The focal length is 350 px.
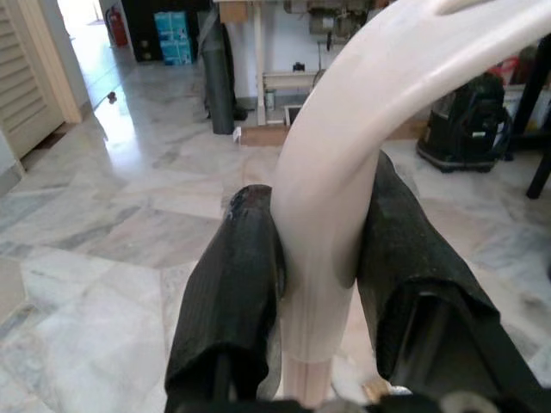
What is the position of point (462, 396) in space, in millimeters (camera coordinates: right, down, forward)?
(44, 46, 82)

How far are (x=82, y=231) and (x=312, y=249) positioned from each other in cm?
142.6

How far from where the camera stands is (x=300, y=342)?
0.330 feet

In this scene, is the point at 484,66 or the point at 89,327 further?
the point at 89,327

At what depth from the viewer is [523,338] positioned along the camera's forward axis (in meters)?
0.878

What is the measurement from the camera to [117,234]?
127.6cm

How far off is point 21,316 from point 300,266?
1206 millimetres

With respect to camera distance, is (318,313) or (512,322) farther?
(512,322)

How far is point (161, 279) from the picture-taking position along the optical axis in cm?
108.0

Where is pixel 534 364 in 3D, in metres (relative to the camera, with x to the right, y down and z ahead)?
(0.604, 0.384, 0.826)

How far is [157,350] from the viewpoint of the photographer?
88.2 centimetres

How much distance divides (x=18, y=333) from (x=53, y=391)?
0.761ft

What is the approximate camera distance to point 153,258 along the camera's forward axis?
116.0cm

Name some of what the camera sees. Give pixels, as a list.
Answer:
- dustpan handle (343, 145)

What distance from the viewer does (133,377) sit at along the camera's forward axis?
830 millimetres

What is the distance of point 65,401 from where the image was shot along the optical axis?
0.796m

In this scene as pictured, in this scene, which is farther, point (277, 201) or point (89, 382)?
point (89, 382)
